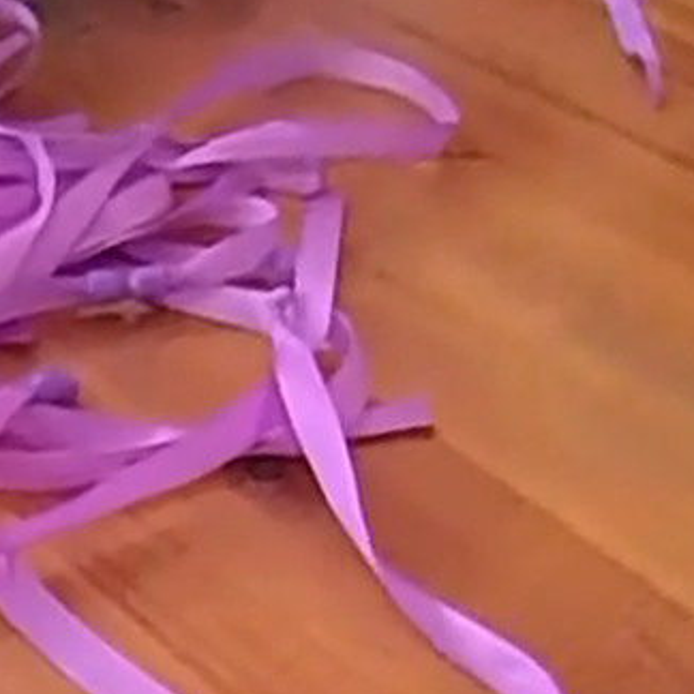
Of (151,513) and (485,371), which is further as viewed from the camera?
(485,371)

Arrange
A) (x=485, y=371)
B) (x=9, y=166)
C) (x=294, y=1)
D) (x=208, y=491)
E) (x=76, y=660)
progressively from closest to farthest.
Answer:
(x=76, y=660) → (x=208, y=491) → (x=485, y=371) → (x=9, y=166) → (x=294, y=1)

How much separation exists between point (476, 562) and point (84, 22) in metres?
0.279

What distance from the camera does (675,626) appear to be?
31.9 cm

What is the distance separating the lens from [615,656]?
31.1 cm

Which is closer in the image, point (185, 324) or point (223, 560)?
point (223, 560)

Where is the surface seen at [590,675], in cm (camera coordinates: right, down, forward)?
(4.6, 6.2, 30.7)

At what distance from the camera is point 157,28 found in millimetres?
534

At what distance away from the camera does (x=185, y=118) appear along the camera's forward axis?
0.456m

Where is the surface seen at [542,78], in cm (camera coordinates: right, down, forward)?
(6.0, -8.2, 50.6)

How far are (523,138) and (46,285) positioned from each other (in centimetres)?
14.7

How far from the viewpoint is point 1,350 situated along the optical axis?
0.382m

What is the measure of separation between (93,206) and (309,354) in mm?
79

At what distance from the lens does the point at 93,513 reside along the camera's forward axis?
335mm

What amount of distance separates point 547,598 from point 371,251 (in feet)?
0.439

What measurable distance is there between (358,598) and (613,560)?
5.3 cm

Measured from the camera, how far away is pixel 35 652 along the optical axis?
12.64 inches

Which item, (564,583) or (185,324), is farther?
(185,324)

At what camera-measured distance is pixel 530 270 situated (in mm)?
414

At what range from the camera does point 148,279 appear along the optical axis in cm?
39.6

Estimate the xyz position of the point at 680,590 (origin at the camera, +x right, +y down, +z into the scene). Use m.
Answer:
(0.066, 0.048, 0.325)

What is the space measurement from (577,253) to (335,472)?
0.103 metres

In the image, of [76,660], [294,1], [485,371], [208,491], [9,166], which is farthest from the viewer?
[294,1]
